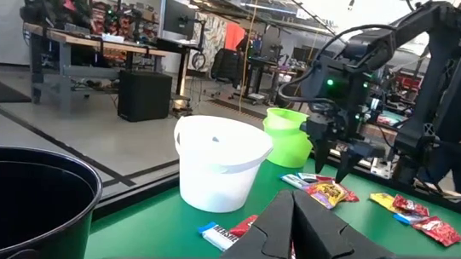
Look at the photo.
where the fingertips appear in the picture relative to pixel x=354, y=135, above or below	below
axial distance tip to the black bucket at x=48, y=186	4.9 inches
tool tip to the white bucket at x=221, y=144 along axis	15.2 inches
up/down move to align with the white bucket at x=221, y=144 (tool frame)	3.8 inches down
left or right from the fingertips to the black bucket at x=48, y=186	left
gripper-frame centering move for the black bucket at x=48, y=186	8.2 inches to the left, 2.1 inches down
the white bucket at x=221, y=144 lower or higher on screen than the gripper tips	higher
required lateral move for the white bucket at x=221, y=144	left
